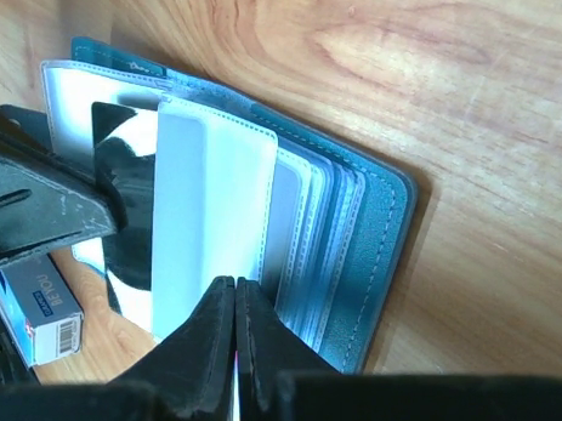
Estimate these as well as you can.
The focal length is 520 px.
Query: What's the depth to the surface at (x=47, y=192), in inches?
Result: 7.5 inches
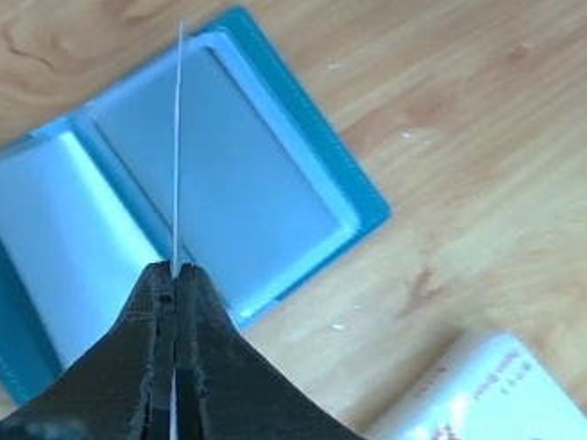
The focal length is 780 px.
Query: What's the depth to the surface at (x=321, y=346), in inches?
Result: 11.9 inches
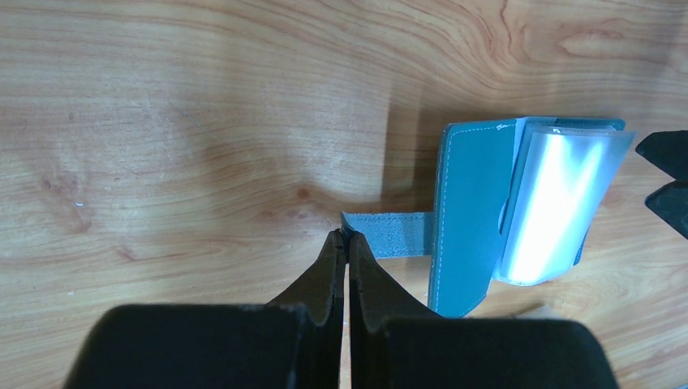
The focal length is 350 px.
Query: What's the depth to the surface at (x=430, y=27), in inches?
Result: 6.2 inches
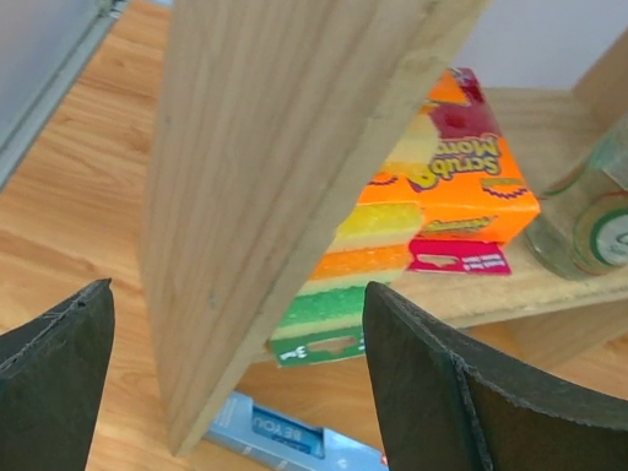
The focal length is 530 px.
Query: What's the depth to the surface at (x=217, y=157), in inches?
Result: 9.9 inches
